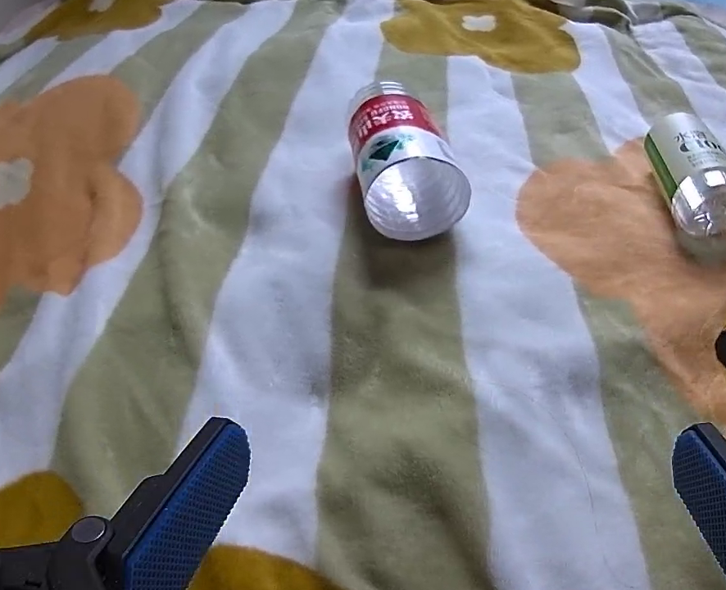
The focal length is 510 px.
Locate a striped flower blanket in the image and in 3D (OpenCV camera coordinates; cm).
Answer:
[298, 313], at (-3.6, 1.0, 27.7)

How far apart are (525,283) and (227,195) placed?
0.217 metres

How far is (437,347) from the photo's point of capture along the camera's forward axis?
25.1cm

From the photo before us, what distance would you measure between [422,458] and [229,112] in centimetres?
35.3

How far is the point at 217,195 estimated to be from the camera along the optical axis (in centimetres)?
35.4

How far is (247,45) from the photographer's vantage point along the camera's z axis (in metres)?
0.502

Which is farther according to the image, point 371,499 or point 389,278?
point 389,278

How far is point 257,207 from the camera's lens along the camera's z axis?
34.4 centimetres

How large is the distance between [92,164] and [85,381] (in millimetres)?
213

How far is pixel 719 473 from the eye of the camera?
76 millimetres

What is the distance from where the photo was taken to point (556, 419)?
21.8 centimetres

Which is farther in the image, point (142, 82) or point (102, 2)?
point (102, 2)

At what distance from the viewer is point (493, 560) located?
173 millimetres

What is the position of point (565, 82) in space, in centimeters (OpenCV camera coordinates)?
(20.5, -22.5, 46.6)

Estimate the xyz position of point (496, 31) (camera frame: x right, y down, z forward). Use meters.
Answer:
(0.151, -0.323, 0.543)

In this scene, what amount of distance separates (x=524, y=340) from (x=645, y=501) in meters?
0.103

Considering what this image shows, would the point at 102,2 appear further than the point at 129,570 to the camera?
Yes

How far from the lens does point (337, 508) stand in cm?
19.5
